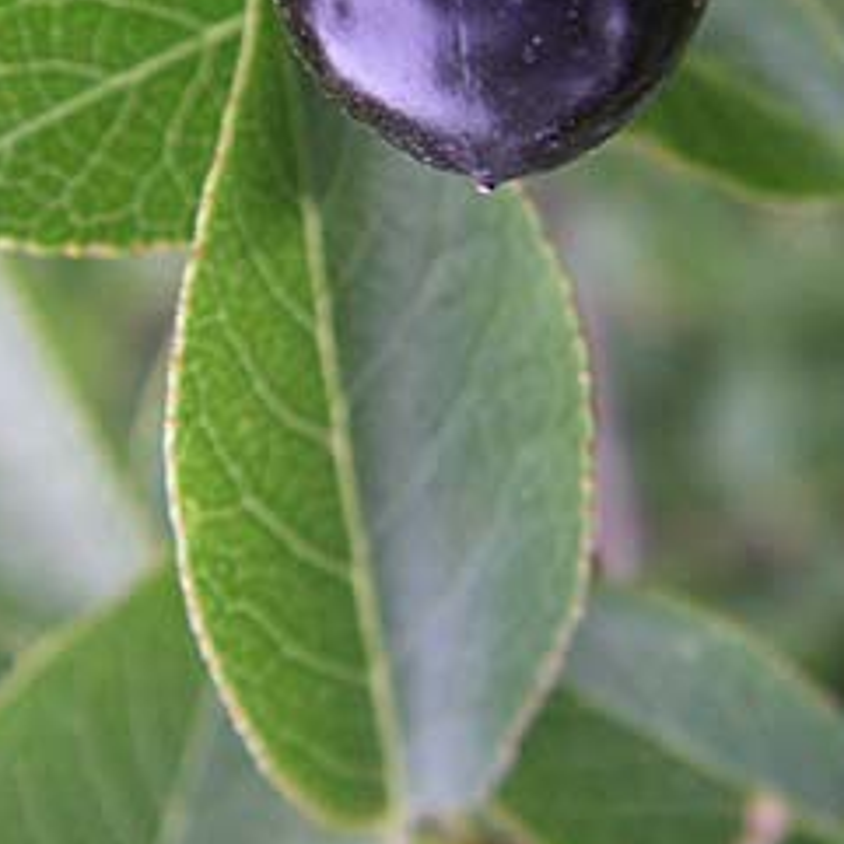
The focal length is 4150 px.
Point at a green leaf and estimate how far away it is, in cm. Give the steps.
Pixel: (372, 460)
Edges: (267, 12), (414, 810)
Apparent span = √((414 − 267)² + (810 − 12)²) = 811 px
Actual span ≈ 2.1 cm
Distance = focal length × actual span ÷ apparent span = 4150 × 2.1 ÷ 811 = 10.7 cm
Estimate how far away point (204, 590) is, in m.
0.104
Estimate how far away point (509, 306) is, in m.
0.104
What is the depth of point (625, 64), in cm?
8.8
